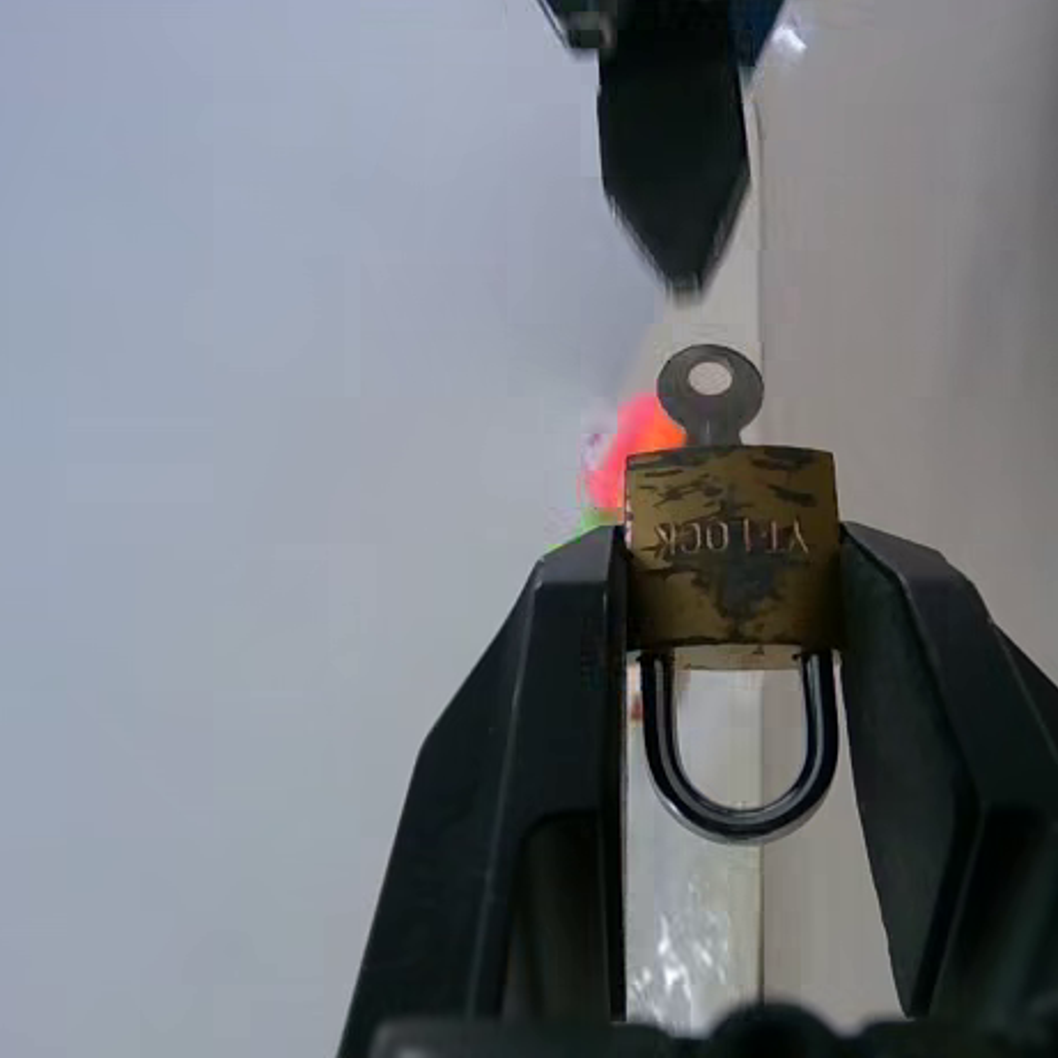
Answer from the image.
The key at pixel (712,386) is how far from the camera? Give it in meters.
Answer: The depth is 0.112 meters.
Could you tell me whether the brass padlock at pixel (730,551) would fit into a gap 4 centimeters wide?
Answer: Yes.
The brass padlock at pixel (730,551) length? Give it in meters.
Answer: close to 0.057 meters
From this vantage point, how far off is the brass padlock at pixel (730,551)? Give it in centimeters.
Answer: Close to 8.8 centimeters.
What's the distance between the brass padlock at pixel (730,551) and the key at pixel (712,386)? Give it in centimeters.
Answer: Looks like 3.0 centimeters.
